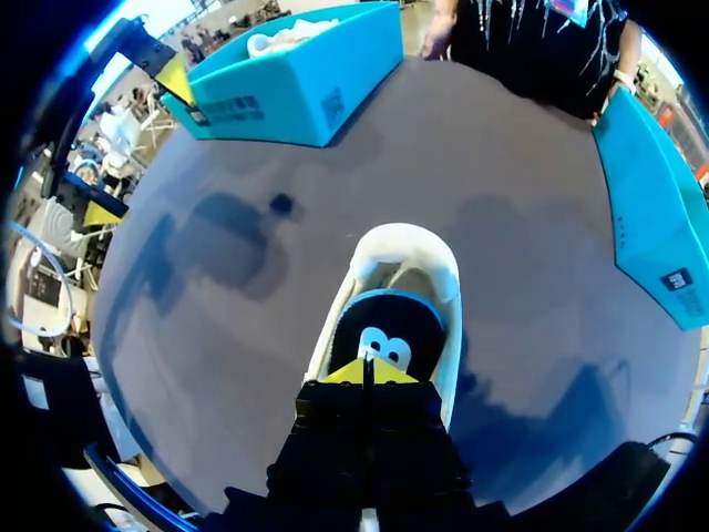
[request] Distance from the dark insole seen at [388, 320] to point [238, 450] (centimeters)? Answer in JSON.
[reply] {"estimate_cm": 24.9}
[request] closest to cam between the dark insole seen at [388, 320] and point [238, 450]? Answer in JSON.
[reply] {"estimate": "dark insole seen at [388, 320]"}
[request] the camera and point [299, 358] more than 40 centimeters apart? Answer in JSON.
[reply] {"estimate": false}
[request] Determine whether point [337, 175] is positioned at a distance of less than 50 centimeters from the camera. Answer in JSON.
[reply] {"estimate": true}
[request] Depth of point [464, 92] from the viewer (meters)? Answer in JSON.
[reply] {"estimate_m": 0.267}
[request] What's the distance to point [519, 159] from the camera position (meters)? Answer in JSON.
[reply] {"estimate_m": 0.224}
